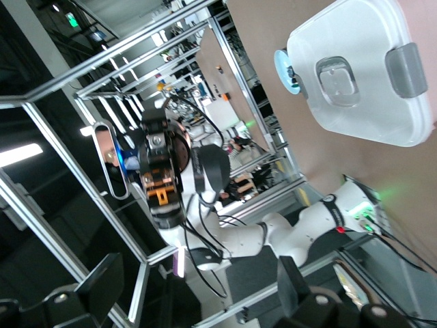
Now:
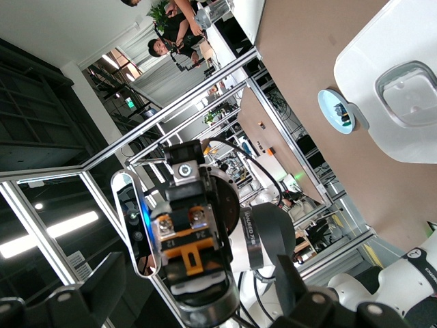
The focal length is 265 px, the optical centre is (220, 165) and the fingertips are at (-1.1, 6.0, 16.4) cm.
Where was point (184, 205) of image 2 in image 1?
[158, 167]
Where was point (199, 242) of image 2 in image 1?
[166, 188]
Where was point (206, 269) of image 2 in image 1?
[169, 202]
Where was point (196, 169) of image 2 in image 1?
[164, 140]
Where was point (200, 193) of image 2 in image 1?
[167, 158]
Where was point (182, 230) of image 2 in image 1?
[157, 182]
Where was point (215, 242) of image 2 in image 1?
[174, 187]
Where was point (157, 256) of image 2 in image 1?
[129, 185]
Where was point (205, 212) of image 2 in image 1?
[170, 172]
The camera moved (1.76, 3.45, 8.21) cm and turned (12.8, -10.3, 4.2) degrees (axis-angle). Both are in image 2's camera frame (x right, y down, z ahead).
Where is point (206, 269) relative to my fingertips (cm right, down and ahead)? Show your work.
Same point in image 1: (169, 202)
Lens distortion: small, but the parallax is too slight for a reliable depth
Depth by eye ≈ 17.6 cm
Right of the camera = (x − centre x) × depth / focal length = (206 − 220) × 17.6 / 265 = -0.9 cm
Down from the camera = (y − centre y) × depth / focal length = (269 − 165) × 17.6 / 265 = 6.9 cm
From the fingertips = (right, down, depth) − fingertips = (-0.9, 6.9, 17.6) − (-1.1, 6.0, 16.4) = (0.2, 0.9, 1.2) cm
Would the fingertips close on that exact spot? maybe
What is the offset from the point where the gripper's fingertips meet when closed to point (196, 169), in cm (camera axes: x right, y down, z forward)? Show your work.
Same point in image 1: (164, 140)
Lens distortion: small
Corrected for the turn = (164, 140) rotated by (-12.8, 10.3, -4.2) degrees = (213, 202)
Shift in y = 202 − 169 = 33 px
Pixels from centre = 202 − 165 = 37 px
Depth = (focal length × move down − pixels from centre × move ahead) / shift = (265 × 3.45 − 37 × 8.21) / 33 = (914.25 − 303.77) / 33 = 610.48 / 33 = 18.5 cm
Right of the camera = (x − centre x) × depth / focal length = (196 − 220) × 18.5 / 265 = -1.7 cm
Down from the camera = (y − centre y) × depth / focal length = (169 − 165) × 18.5 / 265 = 0.3 cm
From the fingertips = (right, down, depth) − fingertips = (-1.7, 0.3, 18.5) − (-1.1, 6.0, 16.4) = (-0.6, -5.7, 2.1) cm
Would the fingertips close on that exact spot? no
